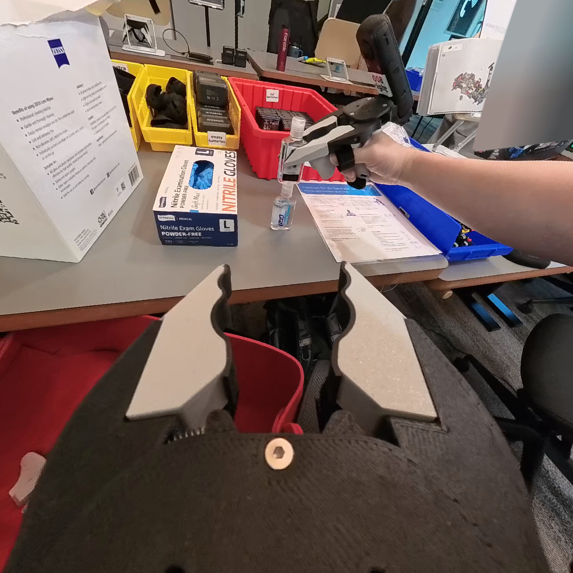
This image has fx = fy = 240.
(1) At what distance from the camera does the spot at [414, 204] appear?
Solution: 0.524 m
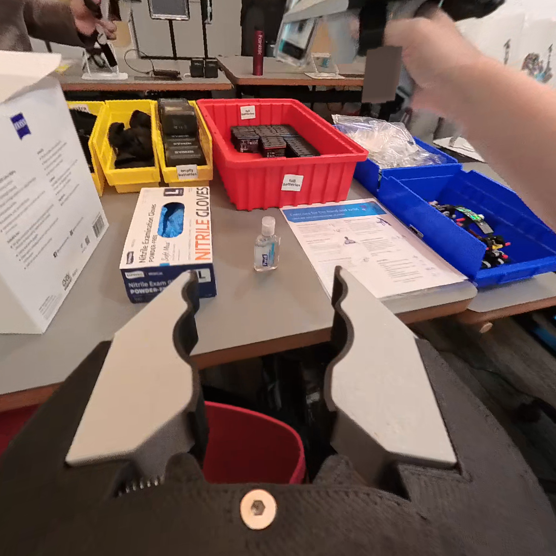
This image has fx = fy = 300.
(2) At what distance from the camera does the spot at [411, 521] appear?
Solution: 0.047 m
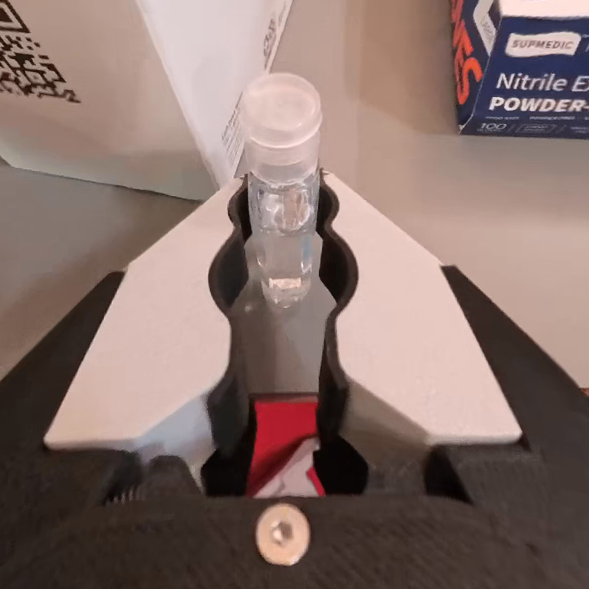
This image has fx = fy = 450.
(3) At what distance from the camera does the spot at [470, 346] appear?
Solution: 0.080 m
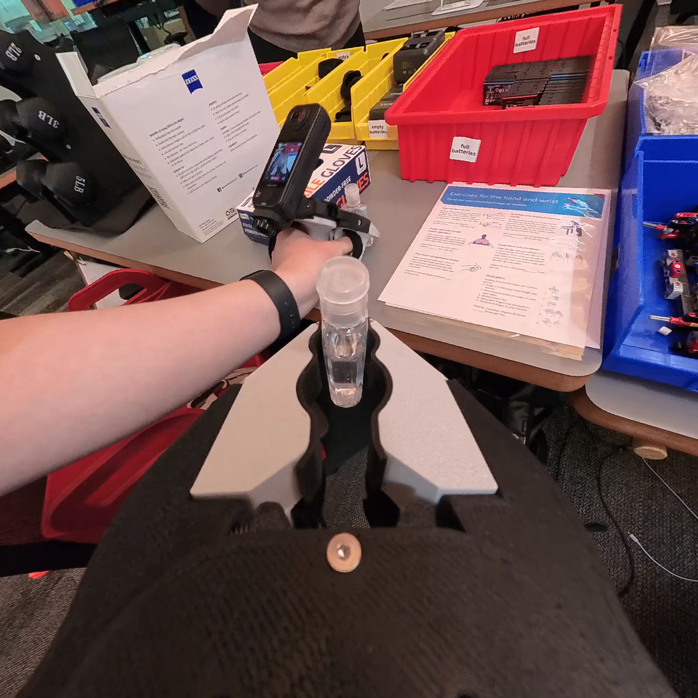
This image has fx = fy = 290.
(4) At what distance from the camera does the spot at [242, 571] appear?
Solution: 0.048 m
